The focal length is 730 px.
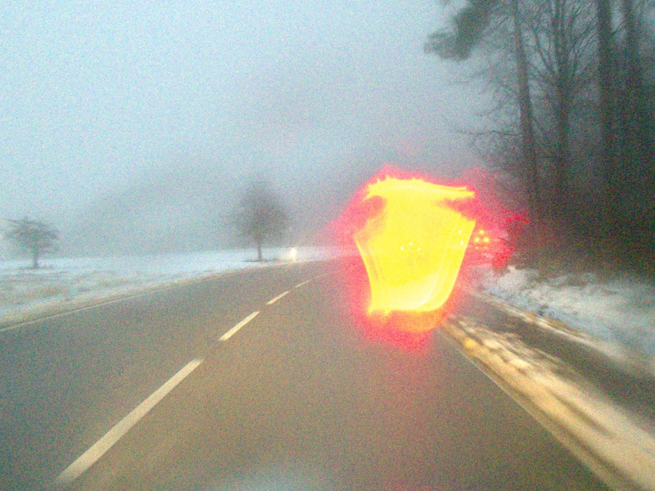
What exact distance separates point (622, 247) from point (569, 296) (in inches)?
164

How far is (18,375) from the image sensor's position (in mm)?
7788

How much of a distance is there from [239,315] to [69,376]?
6.63 meters

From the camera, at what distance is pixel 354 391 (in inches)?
301

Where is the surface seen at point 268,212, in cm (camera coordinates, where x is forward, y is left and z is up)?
(5823, 467, 252)

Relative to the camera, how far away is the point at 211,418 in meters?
6.27

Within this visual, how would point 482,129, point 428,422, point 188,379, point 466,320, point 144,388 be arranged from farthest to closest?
1. point 482,129
2. point 466,320
3. point 188,379
4. point 144,388
5. point 428,422

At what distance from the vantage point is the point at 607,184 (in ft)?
70.9

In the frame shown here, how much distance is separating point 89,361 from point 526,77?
22.7 meters

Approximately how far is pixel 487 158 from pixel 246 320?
101 feet

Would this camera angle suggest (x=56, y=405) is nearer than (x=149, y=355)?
Yes

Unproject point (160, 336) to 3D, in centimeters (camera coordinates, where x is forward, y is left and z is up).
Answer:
(1097, 248, -130)

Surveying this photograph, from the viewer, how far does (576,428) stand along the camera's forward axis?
248 inches

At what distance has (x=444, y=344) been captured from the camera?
11.0 meters

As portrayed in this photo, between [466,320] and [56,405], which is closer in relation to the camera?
[56,405]

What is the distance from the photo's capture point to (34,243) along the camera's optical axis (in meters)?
67.9

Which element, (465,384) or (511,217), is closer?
(465,384)

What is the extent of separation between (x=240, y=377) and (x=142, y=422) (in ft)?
7.37

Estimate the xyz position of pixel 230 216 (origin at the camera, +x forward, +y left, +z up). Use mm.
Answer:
(59932, 7884, 2231)

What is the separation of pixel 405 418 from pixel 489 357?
378cm

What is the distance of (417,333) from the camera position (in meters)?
12.4

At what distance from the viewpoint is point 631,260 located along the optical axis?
20.6m

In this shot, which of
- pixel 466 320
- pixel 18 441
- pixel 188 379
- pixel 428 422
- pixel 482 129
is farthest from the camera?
pixel 482 129
